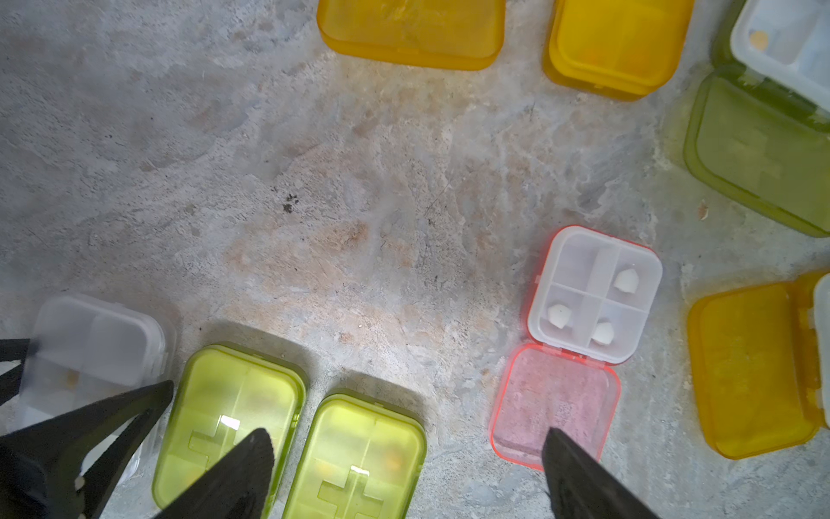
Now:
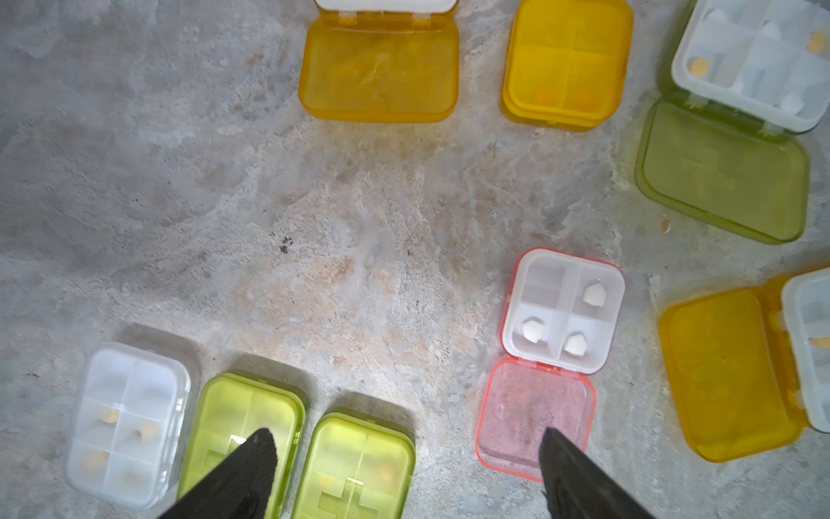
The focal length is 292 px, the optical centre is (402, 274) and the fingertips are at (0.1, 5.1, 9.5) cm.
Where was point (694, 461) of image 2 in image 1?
[707, 457]
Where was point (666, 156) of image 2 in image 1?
[716, 135]
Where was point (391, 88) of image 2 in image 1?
[422, 30]
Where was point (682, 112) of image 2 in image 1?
[734, 89]
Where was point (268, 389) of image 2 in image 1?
[263, 366]
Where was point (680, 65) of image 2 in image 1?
[741, 35]
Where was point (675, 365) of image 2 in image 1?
[702, 359]
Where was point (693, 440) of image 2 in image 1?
[711, 436]
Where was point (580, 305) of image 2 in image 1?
[612, 291]
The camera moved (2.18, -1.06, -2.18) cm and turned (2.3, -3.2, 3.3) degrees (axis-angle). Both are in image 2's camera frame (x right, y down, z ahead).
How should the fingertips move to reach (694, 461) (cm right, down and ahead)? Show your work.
Same point in image 1: (707, 457)
Lens distortion: small
Without the rotation = (707, 457) rotated by (-2.3, 3.2, -3.3) degrees = (764, 466)
Shift in x = 764 − 694 = 70 px
Pixels from centre = 764 − 402 = 362 px
Depth = (focal length × move right − pixels from centre × move ahead) / shift = (292 × 2.18 − 362 × (-2.18)) / 70 = (636.56 − (-789.16)) / 70 = 1425.72 / 70 = 20.4 cm
Right of the camera ≈ 20.6 cm
Down from the camera ≈ 12.2 cm
From the fingertips = (right, down, depth) − fingertips = (20.6, 12.2, 20.4) − (0.1, 5.1, 9.5) = (20.5, 7.1, 10.9) cm
Between the fingers? no
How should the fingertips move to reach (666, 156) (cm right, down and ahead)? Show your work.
Same point in image 1: (716, 135)
Lens distortion: small
Without the rotation = (716, 135) rotated by (-2.3, 3.2, -3.3) degrees = (738, 122)
Shift in x = 738 − 666 = 72 px
Pixels from centre = 738 − 402 = 336 px
Depth = (focal length × move right − pixels from centre × move ahead) / shift = (292 × 2.18 − 336 × (-2.18)) / 72 = (636.56 − (-732.48)) / 72 = 1369.04 / 72 = 19.0 cm
Right of the camera ≈ 17.3 cm
Down from the camera ≈ -7.2 cm
From the fingertips = (right, down, depth) − fingertips = (17.3, -7.2, 19.0) − (0.1, 5.1, 9.5) = (17.2, -12.3, 9.5) cm
Between the fingers? no
